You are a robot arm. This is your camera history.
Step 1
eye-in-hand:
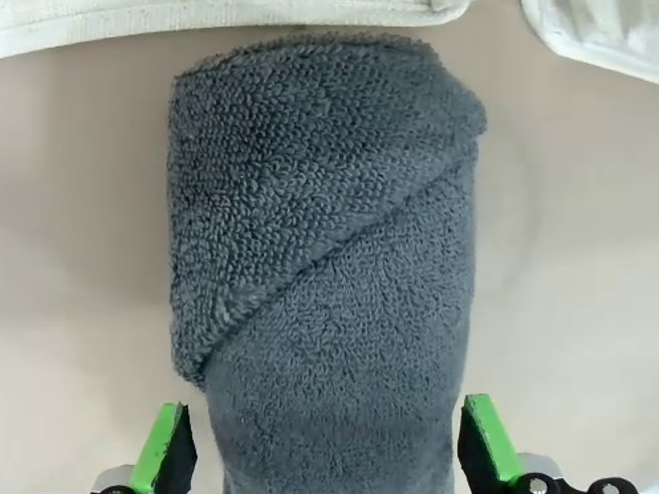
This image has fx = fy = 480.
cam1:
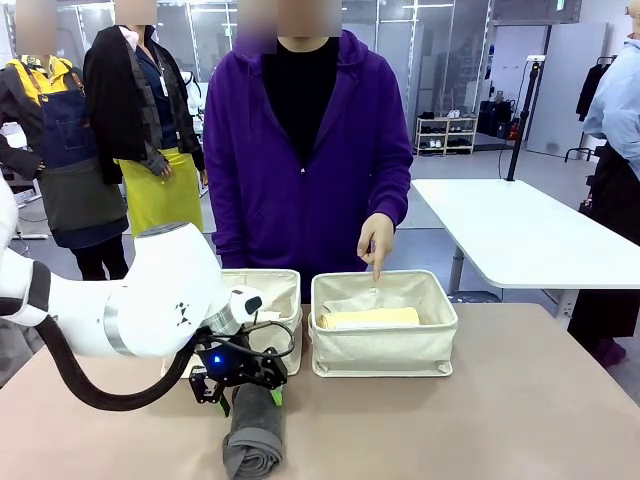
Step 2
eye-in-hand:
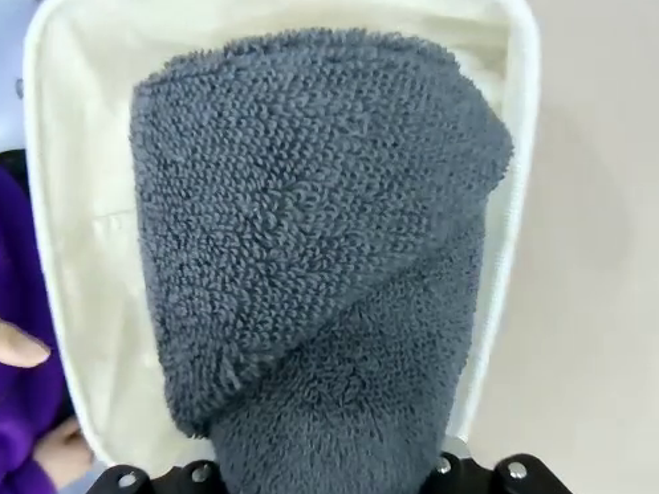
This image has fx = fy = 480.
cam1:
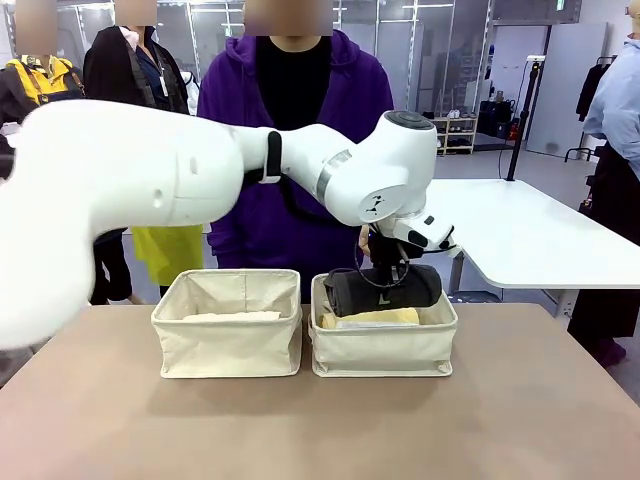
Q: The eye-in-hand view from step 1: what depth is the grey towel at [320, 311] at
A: I'd say 10.8 cm.
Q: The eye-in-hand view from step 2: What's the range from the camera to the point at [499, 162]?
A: That's 9.8 cm.
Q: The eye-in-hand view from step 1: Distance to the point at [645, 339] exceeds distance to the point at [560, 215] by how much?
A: Depth difference is 4.6 cm.
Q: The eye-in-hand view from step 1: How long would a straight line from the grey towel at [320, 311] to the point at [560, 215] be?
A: Best guess: 14.3 cm.
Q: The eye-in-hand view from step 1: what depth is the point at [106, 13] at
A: It's about 12.8 cm away.
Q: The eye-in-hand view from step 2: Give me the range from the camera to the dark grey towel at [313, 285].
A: The dark grey towel at [313, 285] sits about 8.5 cm away.
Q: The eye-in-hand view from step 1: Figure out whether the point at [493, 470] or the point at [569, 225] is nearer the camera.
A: The closer one is the point at [493, 470].
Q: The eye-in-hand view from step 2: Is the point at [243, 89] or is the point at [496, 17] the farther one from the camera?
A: The point at [496, 17], by depth.
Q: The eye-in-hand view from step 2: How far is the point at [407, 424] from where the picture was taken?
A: Approximately 9.3 cm.
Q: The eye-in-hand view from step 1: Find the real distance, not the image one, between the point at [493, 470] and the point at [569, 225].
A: 13.9 cm
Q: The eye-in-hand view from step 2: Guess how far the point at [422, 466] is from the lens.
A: Looks like 9.5 cm.
